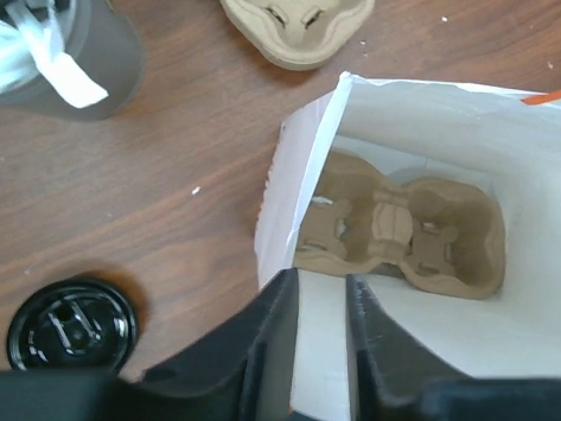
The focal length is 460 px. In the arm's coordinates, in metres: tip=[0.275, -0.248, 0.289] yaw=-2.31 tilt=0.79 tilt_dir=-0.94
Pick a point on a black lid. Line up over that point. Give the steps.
Black lid: pixel (76, 323)
Where the gripper would land: (274, 207)
Offset right in the picture ≈ -0.161 m
Offset up in the picture ≈ -0.090 m
Picture right, in the arm's axes = (cos(yaw), sin(yaw)) = (cos(-2.31), sin(-2.31)) = (-0.674, -0.739)
Picture up, in the arm's axes = (-sin(yaw), cos(yaw)) = (0.739, -0.674)
Move = offset right * picture right + offset up * picture up = -0.161 * (-0.674, -0.739) + (-0.090) * (0.739, -0.674) = (0.042, 0.180) m
Target = tip + move = (0.275, -0.248) + (0.042, 0.180) = (0.317, -0.068) m
Length of the move = sqrt(0.042^2 + 0.180^2) = 0.185 m
Lined up already (within 0.02 m)? 0.185 >= 0.02, so no
